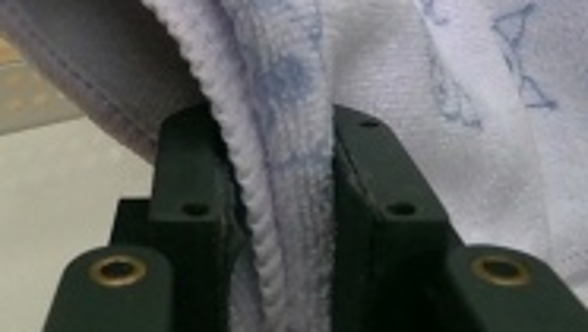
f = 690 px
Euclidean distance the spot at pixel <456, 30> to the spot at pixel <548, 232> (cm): 5
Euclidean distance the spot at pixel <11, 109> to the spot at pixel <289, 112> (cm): 32
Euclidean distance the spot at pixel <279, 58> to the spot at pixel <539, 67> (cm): 11
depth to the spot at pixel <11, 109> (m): 0.37
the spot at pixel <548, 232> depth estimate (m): 0.17
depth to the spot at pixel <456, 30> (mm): 156
